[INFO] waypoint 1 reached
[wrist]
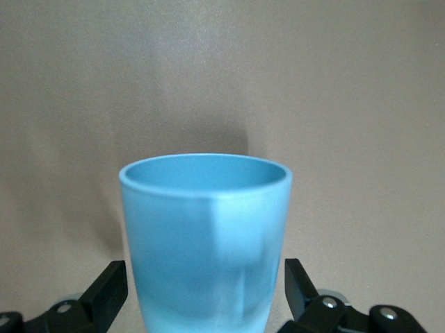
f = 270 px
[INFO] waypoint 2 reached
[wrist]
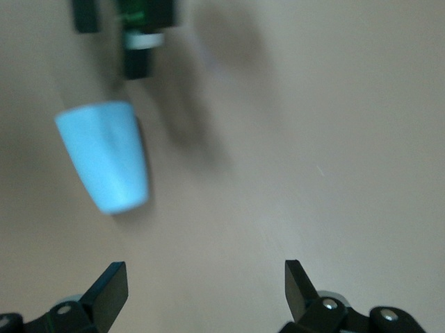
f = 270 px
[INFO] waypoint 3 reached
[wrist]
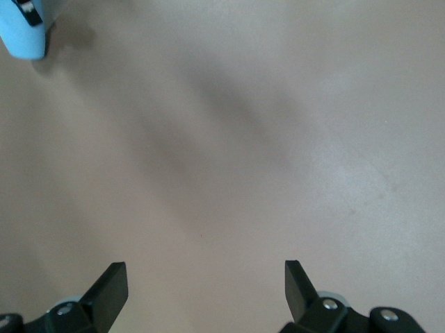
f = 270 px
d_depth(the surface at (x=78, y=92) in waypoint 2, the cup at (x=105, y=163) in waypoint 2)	0.07 m
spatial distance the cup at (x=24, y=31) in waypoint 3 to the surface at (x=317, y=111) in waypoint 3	0.51 m
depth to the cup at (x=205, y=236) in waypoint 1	0.10 m
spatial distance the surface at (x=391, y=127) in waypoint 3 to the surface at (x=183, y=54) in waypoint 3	0.34 m
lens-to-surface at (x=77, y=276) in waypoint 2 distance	0.33 m
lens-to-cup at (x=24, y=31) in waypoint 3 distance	0.46 m
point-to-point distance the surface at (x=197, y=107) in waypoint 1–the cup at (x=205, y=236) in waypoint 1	0.09 m
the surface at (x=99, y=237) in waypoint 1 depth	0.17 m
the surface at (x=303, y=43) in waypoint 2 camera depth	0.32 m
